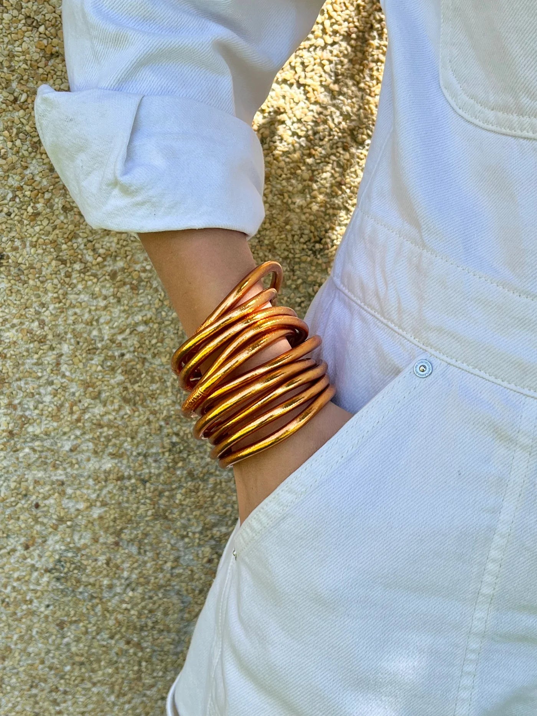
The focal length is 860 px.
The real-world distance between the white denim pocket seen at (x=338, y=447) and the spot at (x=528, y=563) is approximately 108 millimetres.
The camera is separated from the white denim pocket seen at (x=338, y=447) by 435 millimetres.
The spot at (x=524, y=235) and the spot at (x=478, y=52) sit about 90 millimetres from each other.
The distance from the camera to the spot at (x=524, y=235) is 402 millimetres.
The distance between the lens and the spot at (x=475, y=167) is 414 millimetres.
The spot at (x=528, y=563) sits 422 millimetres from the camera.
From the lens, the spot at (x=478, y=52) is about 407 millimetres away.
